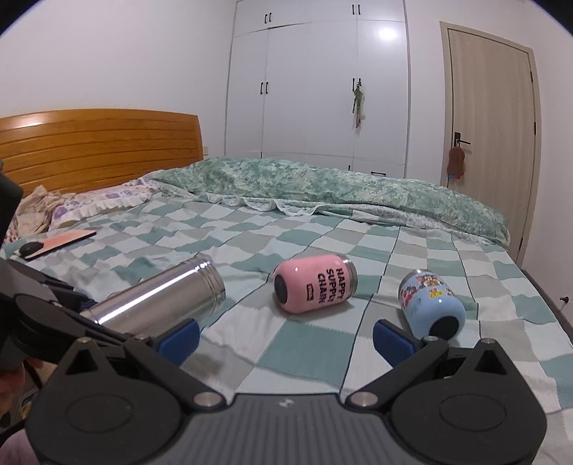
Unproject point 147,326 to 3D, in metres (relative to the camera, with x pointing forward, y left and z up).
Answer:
(0.180, 0.107, -0.051)

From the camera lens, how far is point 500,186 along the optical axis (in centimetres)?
152.6

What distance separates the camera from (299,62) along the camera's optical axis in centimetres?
185.6

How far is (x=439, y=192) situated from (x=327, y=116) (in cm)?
140.3

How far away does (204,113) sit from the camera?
2.053m

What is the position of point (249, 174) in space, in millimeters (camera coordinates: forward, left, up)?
(1247, 184, 417)

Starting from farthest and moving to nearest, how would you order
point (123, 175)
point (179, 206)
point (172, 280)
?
point (123, 175) → point (179, 206) → point (172, 280)

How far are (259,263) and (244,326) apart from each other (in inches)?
8.26

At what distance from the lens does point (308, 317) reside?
0.382m

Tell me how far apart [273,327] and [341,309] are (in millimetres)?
115

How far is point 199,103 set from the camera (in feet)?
6.413

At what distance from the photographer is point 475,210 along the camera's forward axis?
2.758 feet

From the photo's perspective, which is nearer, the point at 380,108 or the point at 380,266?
the point at 380,266

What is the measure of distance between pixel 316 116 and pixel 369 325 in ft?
6.792

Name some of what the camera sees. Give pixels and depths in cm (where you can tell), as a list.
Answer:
- blue cartoon cup [432, 304]: 29.7 cm
- wooden headboard [100, 146]: 119.4 cm
- checked teal blanket [322, 250]
- pink cup [315, 284]: 36.7 cm
- rolled green duvet [340, 189]: 100.4 cm

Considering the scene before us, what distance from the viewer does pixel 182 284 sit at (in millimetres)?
217

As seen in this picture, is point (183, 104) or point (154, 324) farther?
point (183, 104)

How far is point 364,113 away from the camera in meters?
1.822
